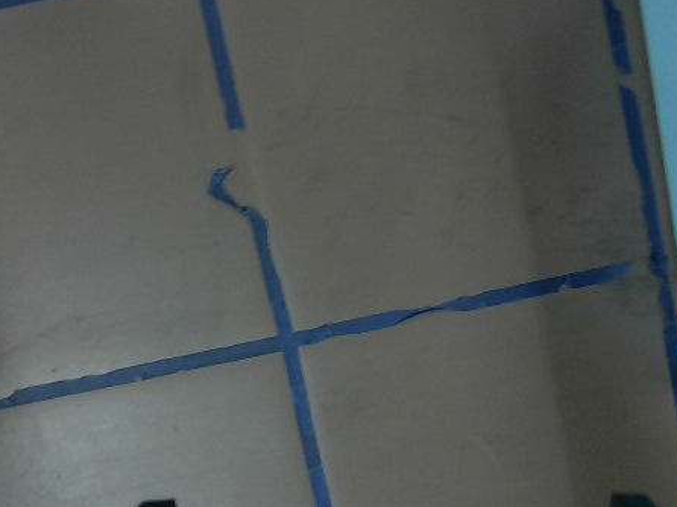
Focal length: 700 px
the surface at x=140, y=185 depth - 43.0 cm.
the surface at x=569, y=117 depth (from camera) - 43.0 cm.
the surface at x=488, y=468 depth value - 45.2 cm.
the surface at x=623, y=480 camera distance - 45.4 cm.
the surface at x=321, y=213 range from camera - 43.4 cm.
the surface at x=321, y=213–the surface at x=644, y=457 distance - 26.2 cm.
